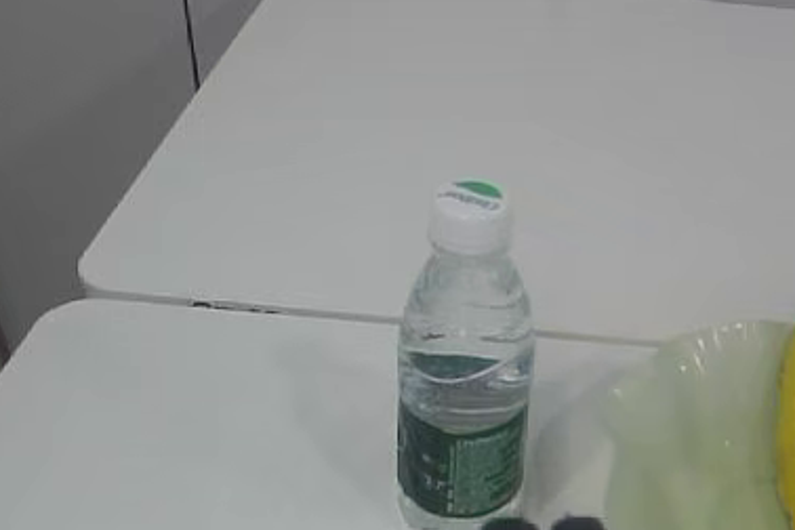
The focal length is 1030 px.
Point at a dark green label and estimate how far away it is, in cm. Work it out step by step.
Pixel: (461, 461)
Endpoints: (398, 459), (522, 465)
Apparent size = sqrt((522 - 398)^2 + (465 - 459)^2) = 124 px
Actual size ≈ 5.4 cm
Depth = focal length * actual size / apparent size = 1030 * 5.4 / 124 = 44.9 cm
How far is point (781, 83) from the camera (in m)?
0.93
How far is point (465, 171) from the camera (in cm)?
76.4
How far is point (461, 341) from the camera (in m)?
0.41
